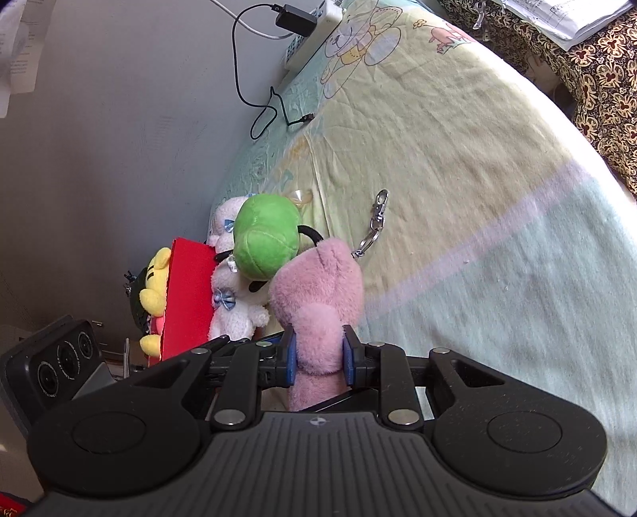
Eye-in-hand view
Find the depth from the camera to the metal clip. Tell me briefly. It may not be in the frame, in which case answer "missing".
About 9.6 in.
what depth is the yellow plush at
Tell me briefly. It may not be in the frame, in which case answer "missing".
14.4 in, roughly.
